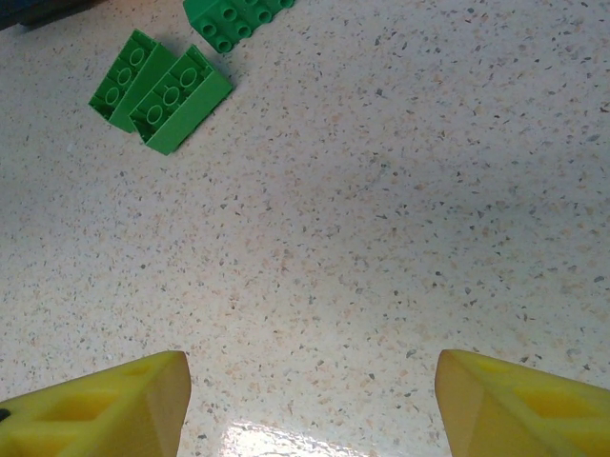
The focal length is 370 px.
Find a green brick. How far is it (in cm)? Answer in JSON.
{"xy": [192, 89], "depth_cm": 23.1}
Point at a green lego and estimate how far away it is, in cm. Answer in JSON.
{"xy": [143, 61], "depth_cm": 24.7}
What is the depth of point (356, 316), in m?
0.181
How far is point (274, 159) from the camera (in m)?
0.218
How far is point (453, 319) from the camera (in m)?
0.163
